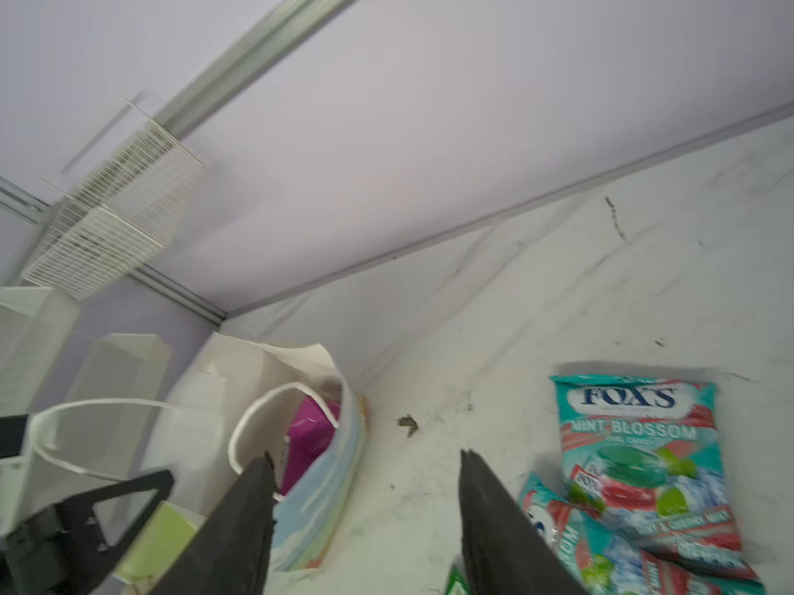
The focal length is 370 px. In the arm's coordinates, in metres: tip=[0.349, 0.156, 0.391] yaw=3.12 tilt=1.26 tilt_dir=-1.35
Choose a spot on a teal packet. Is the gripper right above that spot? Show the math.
Teal packet: pixel (643, 472)
Going straight down, the gripper lands at: (602, 568)
Gap right in the image ≈ 0.054 m
Gap up in the image ≈ 0.061 m
Image right, in the arm's axes = (cos(yaw), sin(yaw)) = (cos(3.12), sin(3.12)) = (-1.000, 0.022)
Image up, in the arm's axes = (-sin(yaw), cos(yaw)) = (-0.022, -1.000)
Move = gap right × image right + gap up × image up = 0.054 × (-1.000, 0.022) + 0.061 × (-0.022, -1.000) = (-0.055, -0.060) m
New position = tip + move = (0.349, 0.156) + (-0.055, -0.060) = (0.294, 0.096) m
Distance to move = √((-0.055)² + (-0.060)²) = 0.081 m
Lined up (within 0.02 m)? 0.081 ≥ 0.02, so no
